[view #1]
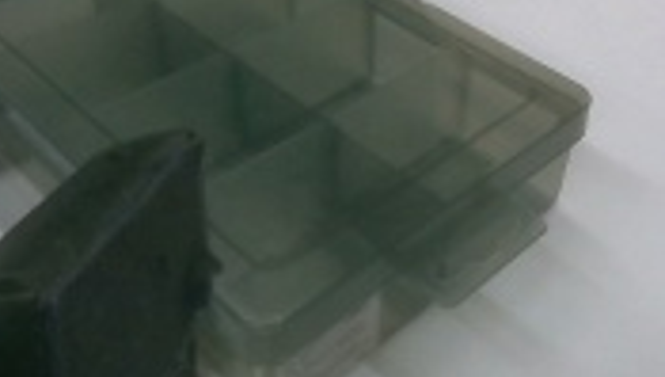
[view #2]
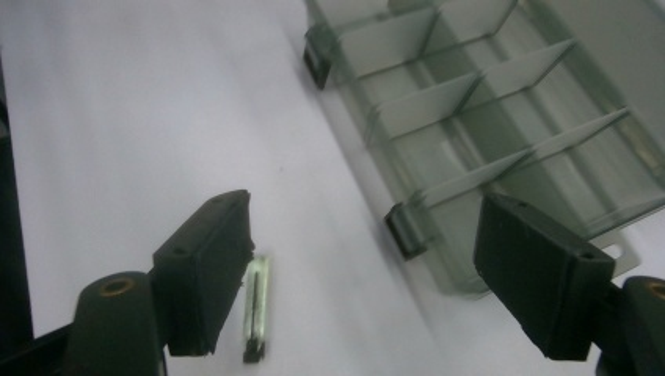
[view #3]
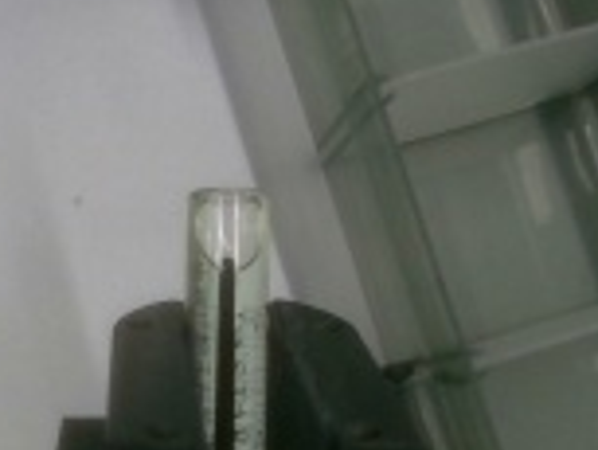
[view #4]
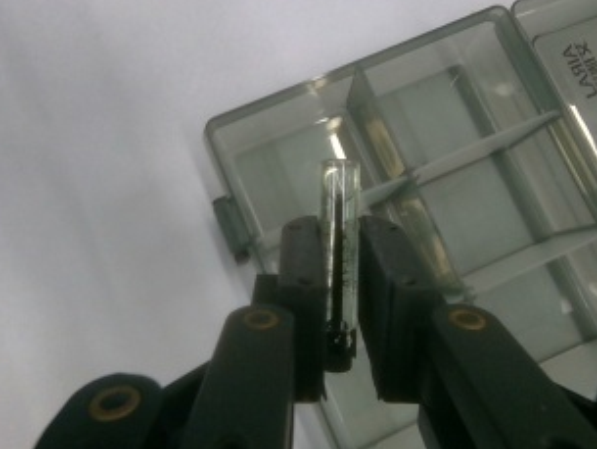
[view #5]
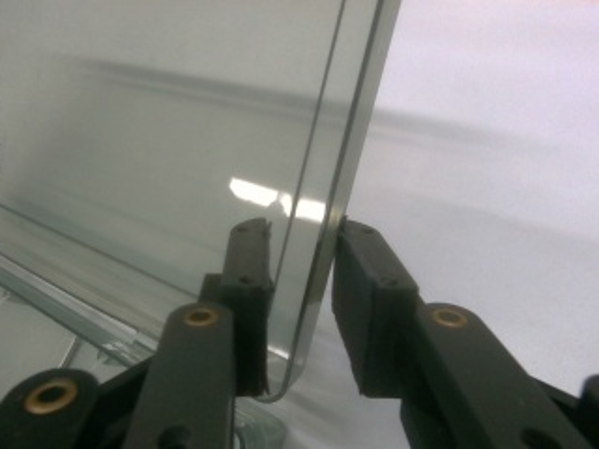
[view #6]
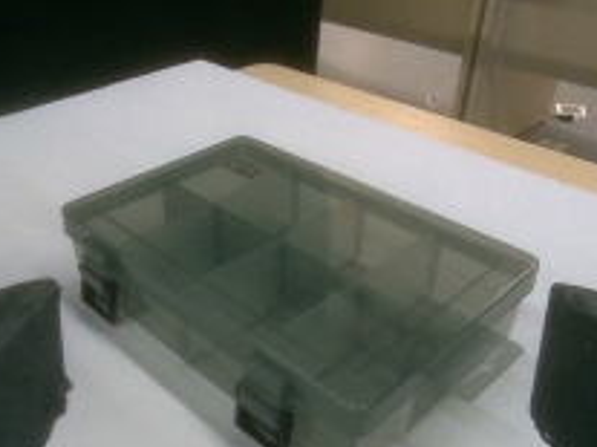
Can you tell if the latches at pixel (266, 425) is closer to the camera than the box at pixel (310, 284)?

Yes.

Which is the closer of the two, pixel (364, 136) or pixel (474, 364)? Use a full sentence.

Comparing pixel (364, 136) and pixel (474, 364), the smaller distance from the camera belongs to pixel (474, 364).

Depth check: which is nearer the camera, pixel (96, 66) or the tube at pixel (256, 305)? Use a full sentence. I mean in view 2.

Between pixel (96, 66) and the tube at pixel (256, 305), the one that comes first in depth is the tube at pixel (256, 305).

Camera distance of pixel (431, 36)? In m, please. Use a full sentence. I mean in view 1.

Pixel (431, 36) lies at roughly 0.291 metres from the camera.

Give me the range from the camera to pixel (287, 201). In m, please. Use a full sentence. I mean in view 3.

Pixel (287, 201) appears at a camera distance of 0.188 metres.

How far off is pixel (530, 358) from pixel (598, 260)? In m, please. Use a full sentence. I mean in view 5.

As the crow flies, pixel (598, 260) to pixel (530, 358) is 0.037 metres.

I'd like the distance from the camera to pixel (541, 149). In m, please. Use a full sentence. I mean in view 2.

The scene depth at pixel (541, 149) is 0.172 metres.

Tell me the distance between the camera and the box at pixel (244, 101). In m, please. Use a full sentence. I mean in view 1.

The box at pixel (244, 101) is at a depth of 0.284 metres.

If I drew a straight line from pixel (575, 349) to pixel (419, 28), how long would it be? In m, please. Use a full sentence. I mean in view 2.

Pixel (575, 349) and pixel (419, 28) are 0.186 metres apart.

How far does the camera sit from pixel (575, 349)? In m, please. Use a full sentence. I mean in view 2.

Pixel (575, 349) is at a depth of 0.070 metres.

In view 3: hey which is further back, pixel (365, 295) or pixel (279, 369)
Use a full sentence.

Measured from the camera, the farther of pixel (365, 295) and pixel (279, 369) is pixel (365, 295).

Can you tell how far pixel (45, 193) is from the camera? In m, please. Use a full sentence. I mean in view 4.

The range from the camera to pixel (45, 193) is 0.199 metres.

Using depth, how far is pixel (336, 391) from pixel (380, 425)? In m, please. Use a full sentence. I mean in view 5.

A straight line from pixel (336, 391) to pixel (380, 425) would be 0.017 metres long.

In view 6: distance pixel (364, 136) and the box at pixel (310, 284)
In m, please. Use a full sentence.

The distance separating pixel (364, 136) and the box at pixel (310, 284) is roughly 0.242 metres.

